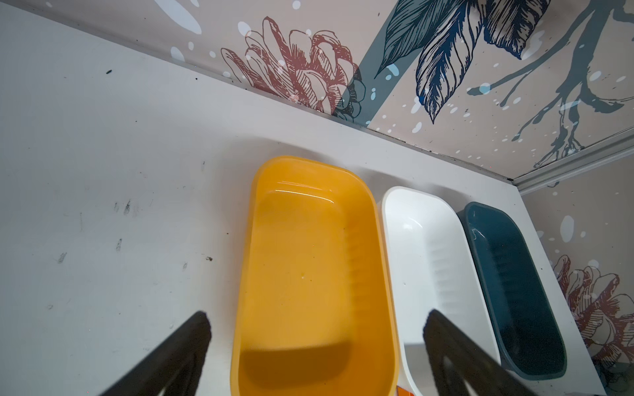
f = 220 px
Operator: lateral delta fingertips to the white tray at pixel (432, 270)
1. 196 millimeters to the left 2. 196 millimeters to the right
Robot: 2
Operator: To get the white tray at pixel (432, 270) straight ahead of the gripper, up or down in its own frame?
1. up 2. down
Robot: 2
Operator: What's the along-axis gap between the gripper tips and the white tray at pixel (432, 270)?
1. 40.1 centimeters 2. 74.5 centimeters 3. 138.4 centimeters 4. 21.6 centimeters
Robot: 4
